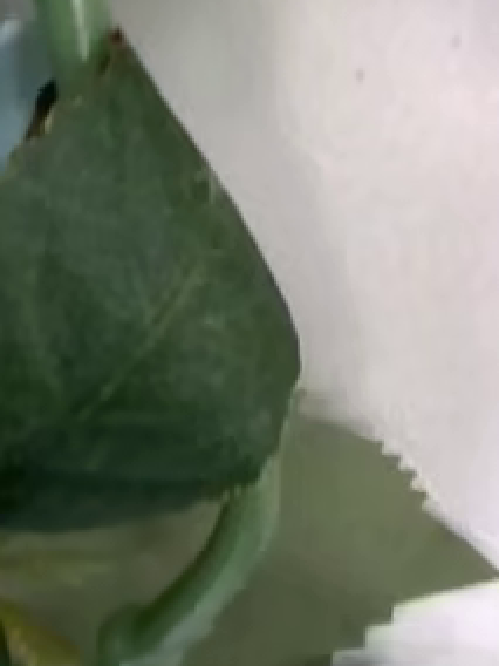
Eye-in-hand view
### Depth estimate for the point at (436, 22), please. In inches, please.
3 in

### Please report the distance between the lens and the point at (146, 280). In inches, please.
3 in

### How far is the point at (146, 280) to the point at (383, 221)? In inches, please.
1 in

### distance camera the point at (207, 34)
In inches, please.
3 in

### What's the distance to the point at (261, 395) from the camera position? In inches, please.
3 in

### Kindly provide the distance between the point at (258, 137) and the point at (261, 395). In inches, please.
1 in

### Say the depth of the point at (383, 221). In inches, please.
4 in

